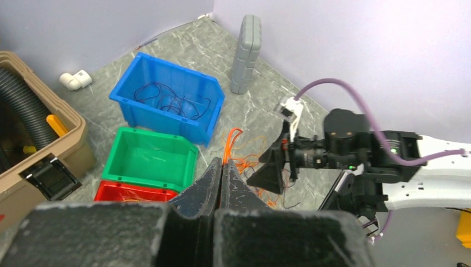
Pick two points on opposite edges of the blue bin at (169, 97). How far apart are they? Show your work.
Real span ≈ 24.7 cm
Opposite edges: (117, 83), (218, 117)
Span in pixels = √((218 - 117)² + (117 - 83)²) = 107 px
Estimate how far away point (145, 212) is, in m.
0.034
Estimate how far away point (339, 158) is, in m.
0.411
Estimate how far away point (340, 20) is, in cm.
63.7
